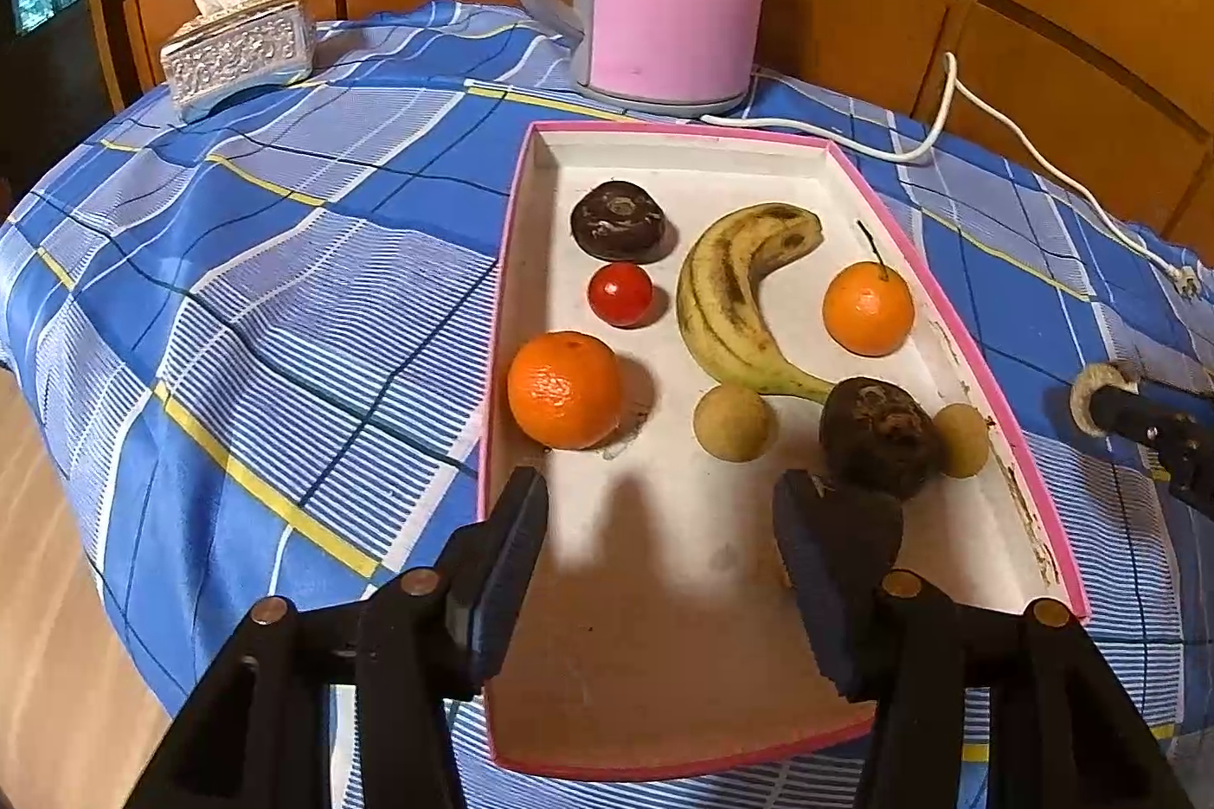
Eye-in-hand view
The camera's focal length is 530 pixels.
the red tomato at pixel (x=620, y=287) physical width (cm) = 2.5
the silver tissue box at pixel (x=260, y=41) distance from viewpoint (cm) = 35.2
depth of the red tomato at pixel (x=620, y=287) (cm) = 20.4
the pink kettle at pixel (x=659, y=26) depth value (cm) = 31.2
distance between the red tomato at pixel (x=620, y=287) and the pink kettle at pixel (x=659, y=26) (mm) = 218
